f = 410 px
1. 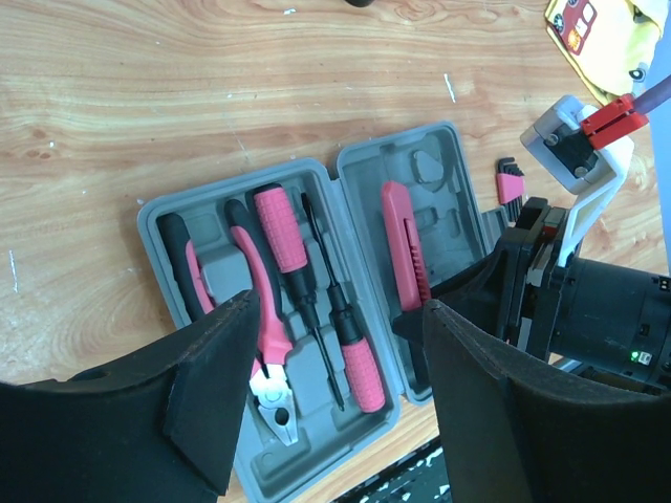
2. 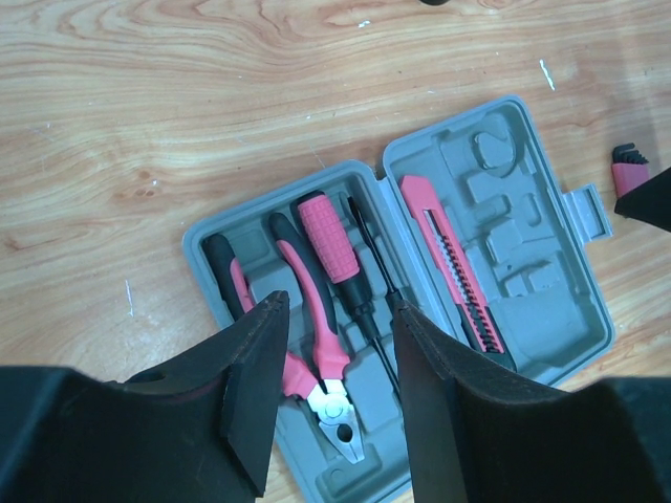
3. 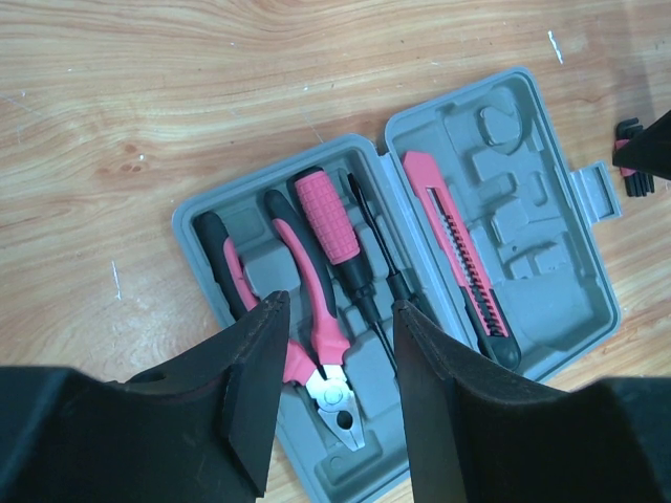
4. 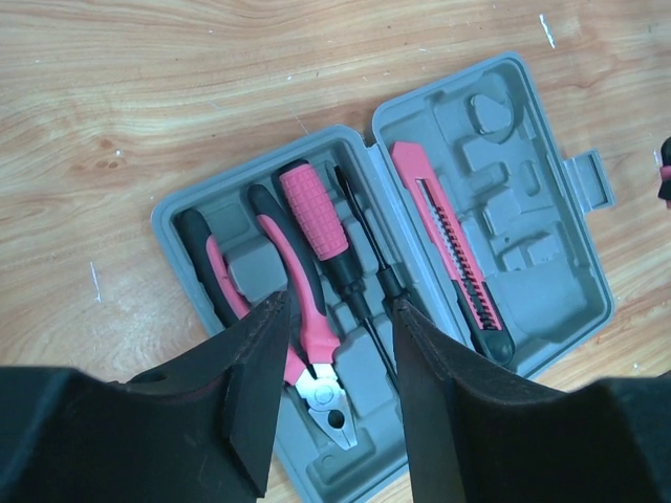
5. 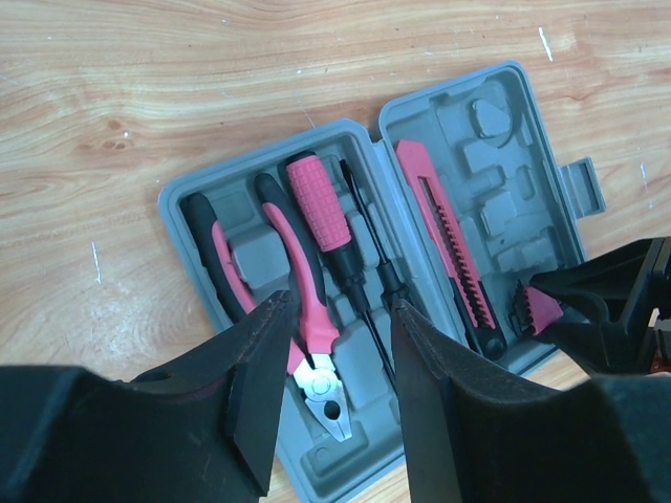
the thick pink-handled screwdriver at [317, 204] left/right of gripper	left
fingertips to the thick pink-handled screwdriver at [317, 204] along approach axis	8.6 cm
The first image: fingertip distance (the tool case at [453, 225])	22.8 cm
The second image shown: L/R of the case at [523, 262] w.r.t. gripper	right
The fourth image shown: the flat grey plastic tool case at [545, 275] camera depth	29.4 cm
